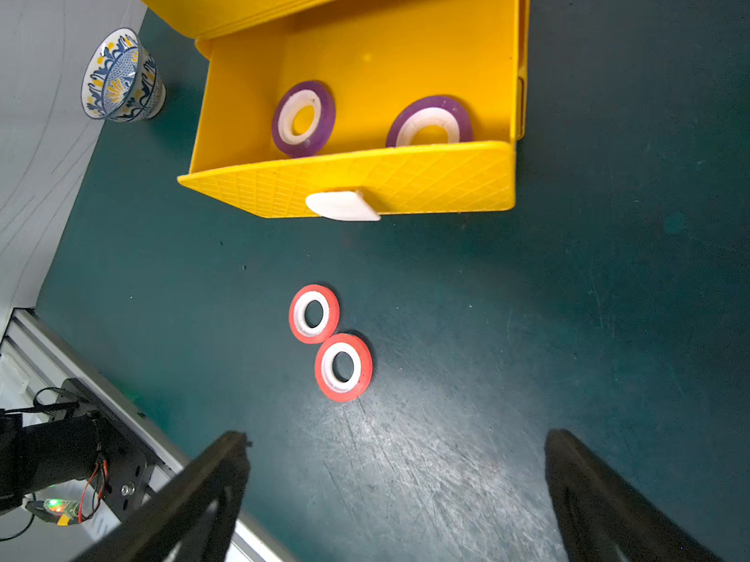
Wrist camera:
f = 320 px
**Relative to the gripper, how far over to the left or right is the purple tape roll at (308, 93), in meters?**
Around 0.059 m left.

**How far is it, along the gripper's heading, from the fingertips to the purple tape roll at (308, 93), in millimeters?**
About 199 mm along the axis.

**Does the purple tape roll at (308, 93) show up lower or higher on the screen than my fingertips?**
The purple tape roll at (308, 93) is higher in the image.

